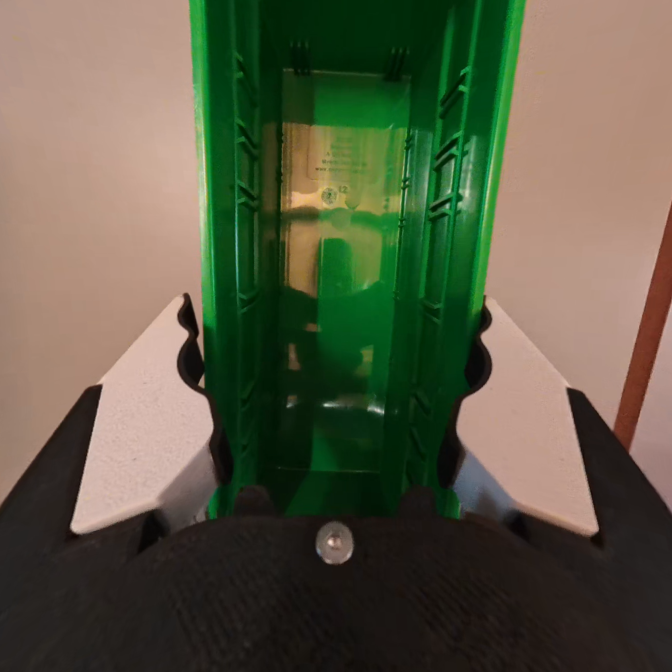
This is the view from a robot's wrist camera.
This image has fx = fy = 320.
How far are the surface at (340,545) and the surface at (148,286) from each other?
[a] 5cm
[b] 21cm
[c] 10cm
[d] 2cm
[b] 21cm

Quick one: depth of the surface at (668,171)?
[a] 12cm
[b] 20cm
[b] 20cm

Work out how far the surface at (473,465) is from the camera's viewpoint.
[a] 12cm
[b] 7cm
[b] 7cm

What's the camera's distance to the surface at (148,286)?
[a] 31cm
[b] 21cm
[b] 21cm

